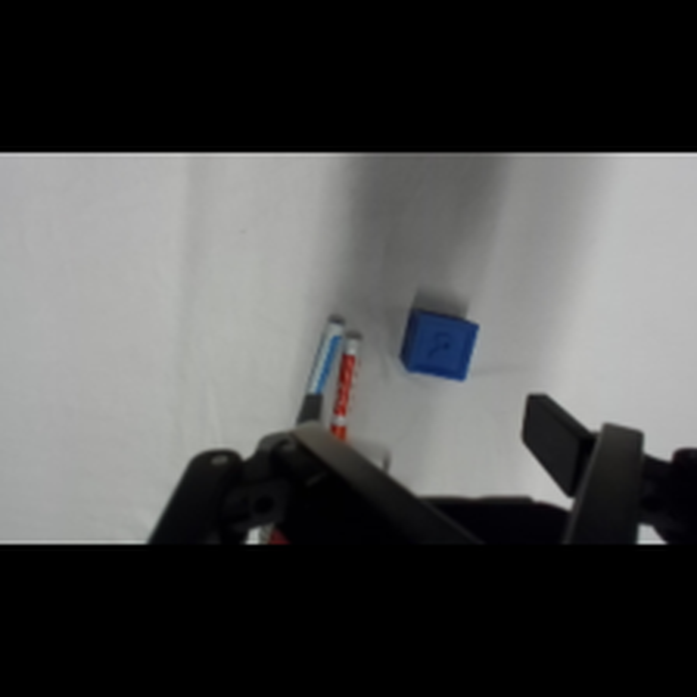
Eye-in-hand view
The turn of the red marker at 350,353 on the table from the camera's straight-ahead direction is 6°.
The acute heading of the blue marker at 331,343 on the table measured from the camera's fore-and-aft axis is 20°.
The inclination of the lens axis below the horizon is 80°.
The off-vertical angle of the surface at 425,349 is 87°.
